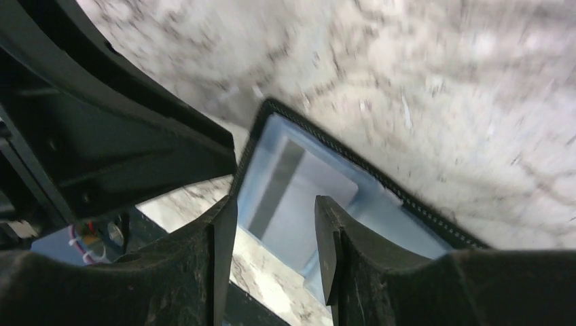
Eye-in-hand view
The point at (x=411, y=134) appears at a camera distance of 5.8 inches.
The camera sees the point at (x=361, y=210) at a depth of 6.6 inches.
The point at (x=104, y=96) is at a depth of 4.6 inches.
